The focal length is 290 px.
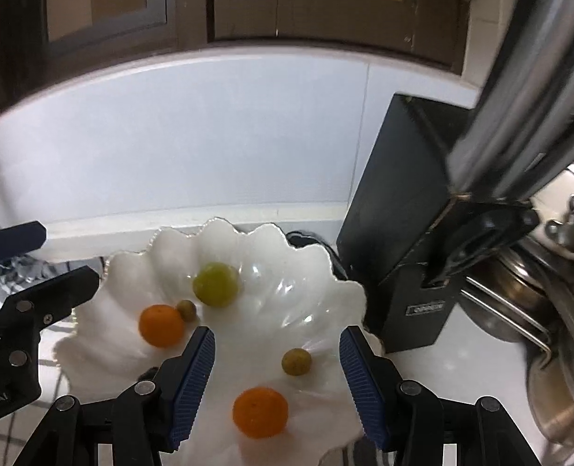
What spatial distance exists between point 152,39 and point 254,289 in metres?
0.387

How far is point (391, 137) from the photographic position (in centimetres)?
20.6

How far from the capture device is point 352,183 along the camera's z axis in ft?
1.205

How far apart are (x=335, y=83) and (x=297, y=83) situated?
0.138 feet

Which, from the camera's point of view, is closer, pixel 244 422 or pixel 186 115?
pixel 244 422

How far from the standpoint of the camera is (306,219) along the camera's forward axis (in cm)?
37.6

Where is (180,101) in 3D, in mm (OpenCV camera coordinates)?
(-113, -144, 273)

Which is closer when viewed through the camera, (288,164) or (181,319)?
(181,319)

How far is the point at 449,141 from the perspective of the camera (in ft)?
0.523

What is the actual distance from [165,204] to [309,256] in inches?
7.90

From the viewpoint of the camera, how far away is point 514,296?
24.0cm

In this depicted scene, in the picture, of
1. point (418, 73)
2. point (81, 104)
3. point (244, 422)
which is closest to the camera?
point (244, 422)

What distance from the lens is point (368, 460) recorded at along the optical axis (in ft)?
0.600

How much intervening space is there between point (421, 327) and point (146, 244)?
0.353 metres

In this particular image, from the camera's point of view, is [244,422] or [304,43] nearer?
[244,422]

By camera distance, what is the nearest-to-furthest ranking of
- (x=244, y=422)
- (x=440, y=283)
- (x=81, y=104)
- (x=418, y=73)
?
1. (x=244, y=422)
2. (x=440, y=283)
3. (x=81, y=104)
4. (x=418, y=73)

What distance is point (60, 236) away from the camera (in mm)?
336

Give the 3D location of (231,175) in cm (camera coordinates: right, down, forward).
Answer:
(-6.7, -7.0, 34.1)

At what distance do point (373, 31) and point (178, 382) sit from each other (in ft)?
1.340

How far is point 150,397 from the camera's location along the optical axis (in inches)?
2.60

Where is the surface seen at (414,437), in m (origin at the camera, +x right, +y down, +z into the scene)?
(0.032, 0.048, 0.051)

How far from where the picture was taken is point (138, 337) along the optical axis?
0.257m

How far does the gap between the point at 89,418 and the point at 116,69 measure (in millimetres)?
345
